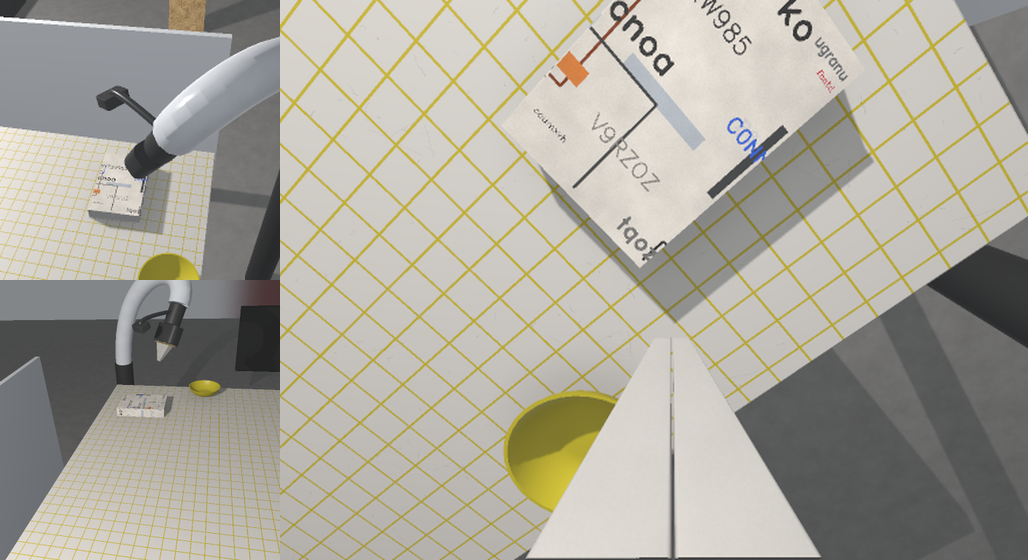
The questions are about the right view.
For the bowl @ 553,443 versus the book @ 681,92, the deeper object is the bowl.
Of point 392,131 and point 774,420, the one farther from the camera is point 774,420.
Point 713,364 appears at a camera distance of 13 inches.
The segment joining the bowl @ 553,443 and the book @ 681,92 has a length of 11 inches.
